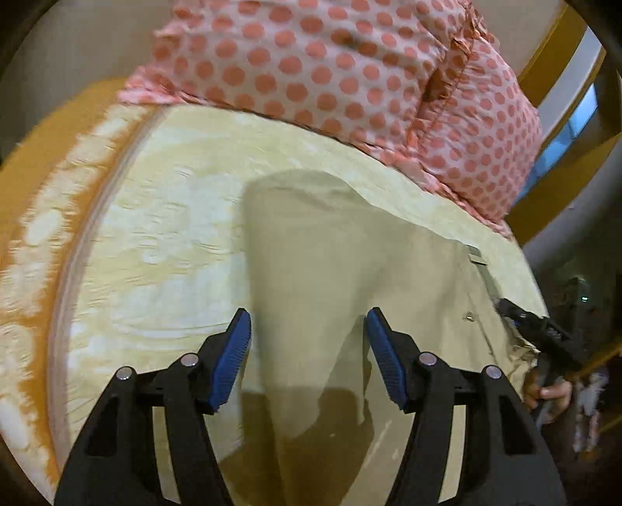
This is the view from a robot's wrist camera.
**Note to self: check how much farther the pink pillows near (350,74) is from the camera than the smooth khaki cloth near (331,265). Answer in millimetres. Tell me briefly.**
By about 99 mm.

**Which is farther away in this picture, pixel (296,318) or pixel (418,399)? Answer in a sentence.**
I'd go with pixel (296,318).

**Which is the more distant of the yellow patterned bedsheet near (163,218) and pixel (311,353)? Answer in a sentence.**
The yellow patterned bedsheet near (163,218) is the farther one.

**What is the depth value of pixel (313,57) in millimetres? Tell me briefly.**
Estimated at 237 mm.

**am i right that pixel (340,308) is further from camera than pixel (257,126)
Answer yes or no.**
no

**Estimate how far from the lens pixel (269,96) is. Answer in millimetres. Answer in a sentence.**
The depth is 266 mm.

